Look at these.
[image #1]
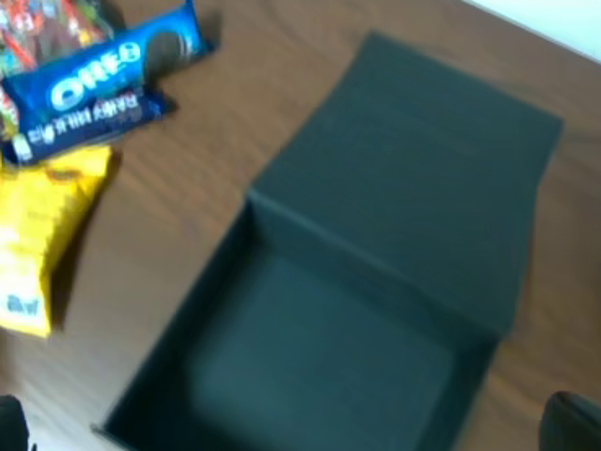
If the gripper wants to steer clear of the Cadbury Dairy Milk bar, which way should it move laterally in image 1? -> right
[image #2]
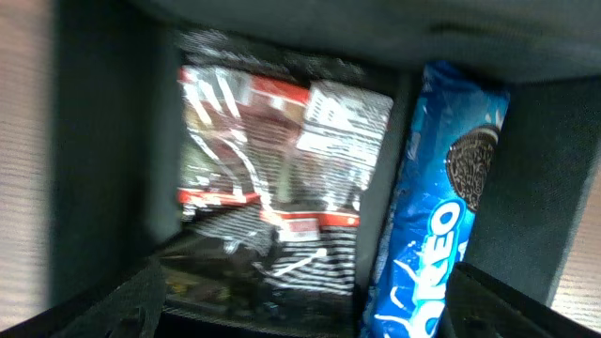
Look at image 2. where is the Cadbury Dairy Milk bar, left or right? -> right
